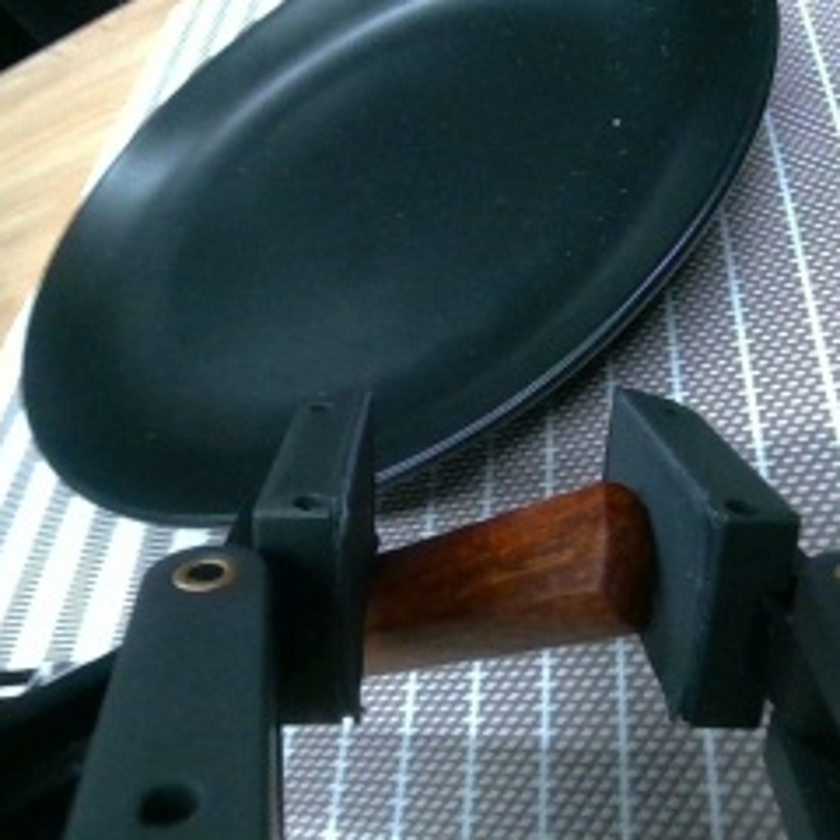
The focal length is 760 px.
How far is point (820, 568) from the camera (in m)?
0.07
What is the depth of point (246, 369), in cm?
19.6
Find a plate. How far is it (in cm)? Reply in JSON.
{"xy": [376, 225], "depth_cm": 20.4}
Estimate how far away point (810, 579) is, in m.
0.07
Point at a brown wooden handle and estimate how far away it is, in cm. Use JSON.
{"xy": [498, 568], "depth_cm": 8.7}
